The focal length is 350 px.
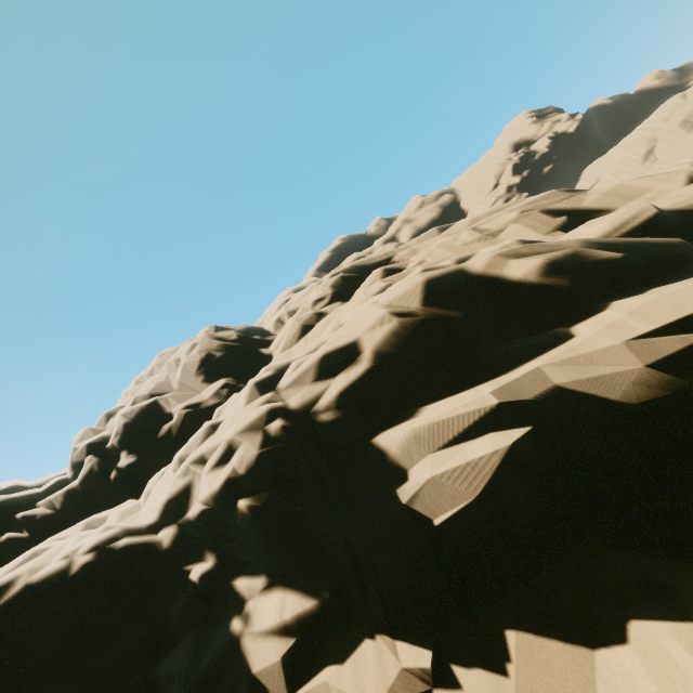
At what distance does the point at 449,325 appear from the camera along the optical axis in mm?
6527

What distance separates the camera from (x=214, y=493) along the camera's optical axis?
6.97m

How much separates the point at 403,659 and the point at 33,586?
24.4 ft

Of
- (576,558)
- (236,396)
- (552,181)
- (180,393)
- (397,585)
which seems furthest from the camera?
(552,181)

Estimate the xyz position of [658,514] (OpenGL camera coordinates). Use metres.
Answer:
(3.79, -2.04, -4.21)

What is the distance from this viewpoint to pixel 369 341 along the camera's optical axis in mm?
7000

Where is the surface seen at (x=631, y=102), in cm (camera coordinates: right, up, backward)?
(6119, 5237, -7431)

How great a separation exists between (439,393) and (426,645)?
3513 mm

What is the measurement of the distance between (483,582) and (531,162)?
7564 centimetres

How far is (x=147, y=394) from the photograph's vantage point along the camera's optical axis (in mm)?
15297

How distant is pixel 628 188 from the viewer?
10.2 metres

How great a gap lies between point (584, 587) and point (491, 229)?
10201mm

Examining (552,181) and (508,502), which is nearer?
(508,502)

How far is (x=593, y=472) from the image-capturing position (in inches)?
170

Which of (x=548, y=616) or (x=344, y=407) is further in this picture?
(x=344, y=407)

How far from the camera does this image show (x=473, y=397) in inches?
197

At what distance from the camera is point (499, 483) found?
14.6 ft

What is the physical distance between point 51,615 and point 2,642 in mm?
780

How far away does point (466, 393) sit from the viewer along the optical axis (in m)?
5.41

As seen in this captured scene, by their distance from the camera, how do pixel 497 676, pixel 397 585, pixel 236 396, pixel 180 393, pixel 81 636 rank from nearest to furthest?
pixel 497 676 < pixel 397 585 < pixel 81 636 < pixel 236 396 < pixel 180 393

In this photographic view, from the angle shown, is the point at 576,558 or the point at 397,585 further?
the point at 397,585

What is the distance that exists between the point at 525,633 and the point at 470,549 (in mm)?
989

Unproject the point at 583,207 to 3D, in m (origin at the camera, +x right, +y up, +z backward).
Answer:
(7.23, 4.25, -10.59)
